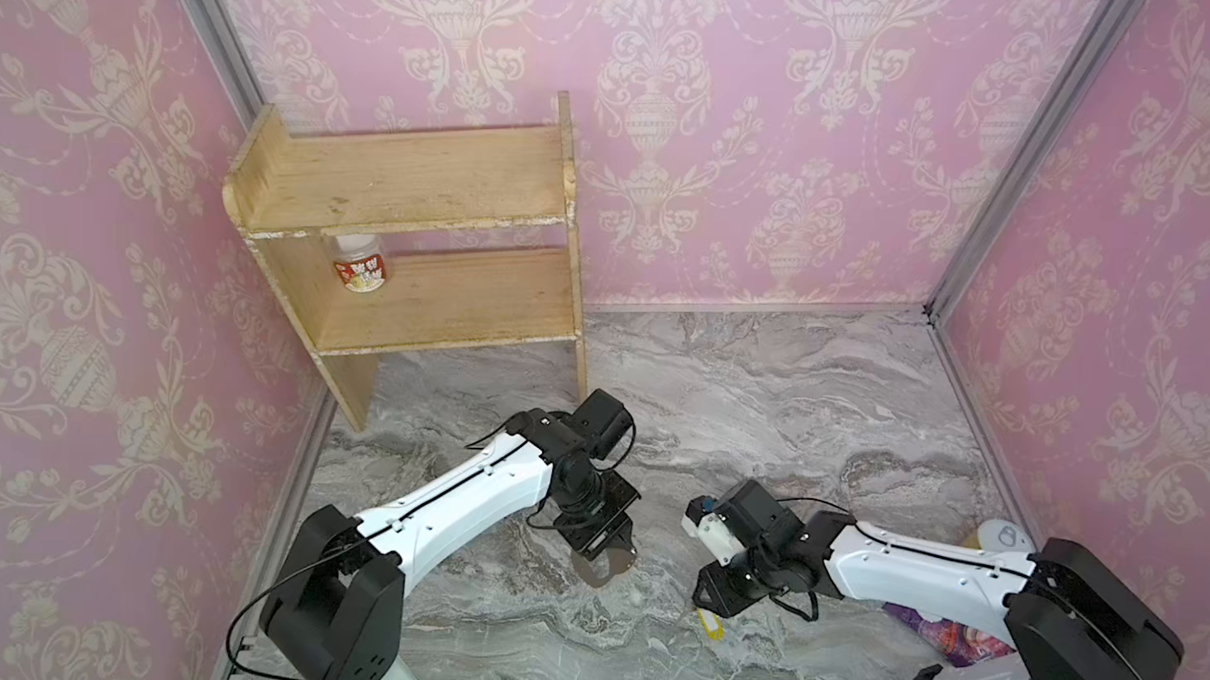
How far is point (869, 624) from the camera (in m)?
0.843
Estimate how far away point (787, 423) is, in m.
1.056
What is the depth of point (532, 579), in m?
0.883
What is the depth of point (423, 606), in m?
0.864
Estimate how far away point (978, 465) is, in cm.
100.5
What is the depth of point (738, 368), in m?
1.138
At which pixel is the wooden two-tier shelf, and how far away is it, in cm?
(427, 301), 95.5 cm
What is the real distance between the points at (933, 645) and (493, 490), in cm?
65.6
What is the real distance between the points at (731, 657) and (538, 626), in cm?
26.2
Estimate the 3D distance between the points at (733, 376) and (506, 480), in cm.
67.6
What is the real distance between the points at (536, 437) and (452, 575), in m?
0.406
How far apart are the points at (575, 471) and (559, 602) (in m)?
0.349
